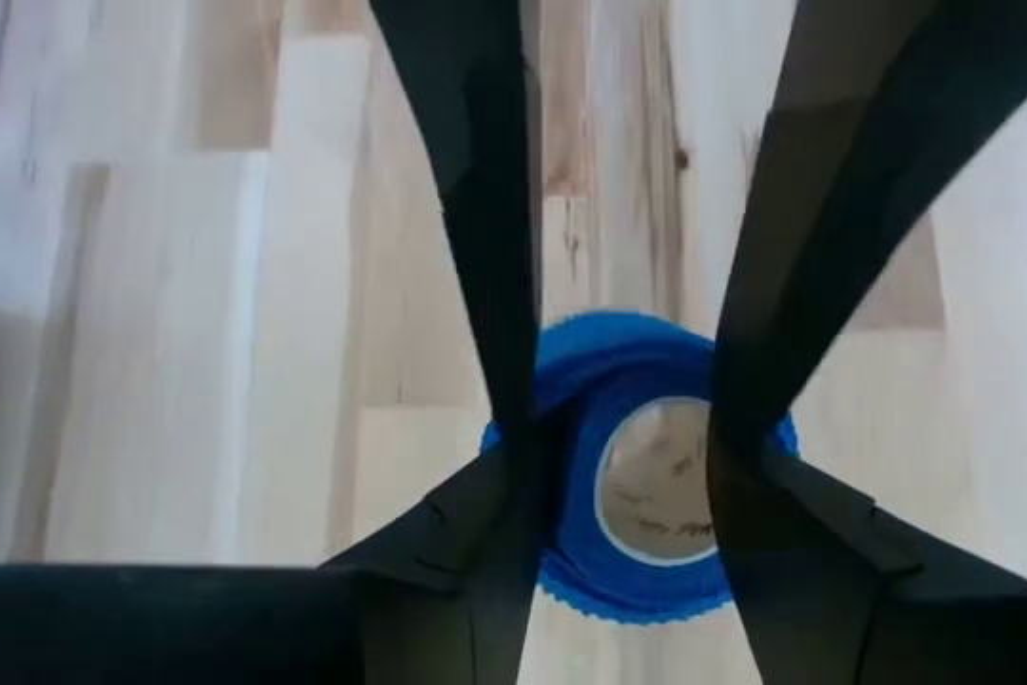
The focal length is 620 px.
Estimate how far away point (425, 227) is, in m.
0.246
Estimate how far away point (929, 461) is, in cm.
21.8
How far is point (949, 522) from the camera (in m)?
0.213
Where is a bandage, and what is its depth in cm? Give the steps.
Pixel: (634, 474)
Edge pixels: (629, 312), (635, 622)
Size in pixels = √((635 − 629)² + (622 − 312)²) = 310 px
Physical size ≈ 5.5 cm
Distance from the camera = focal length × physical size ÷ size in pixels = 620 × 5.5 ÷ 310 = 11.0 cm
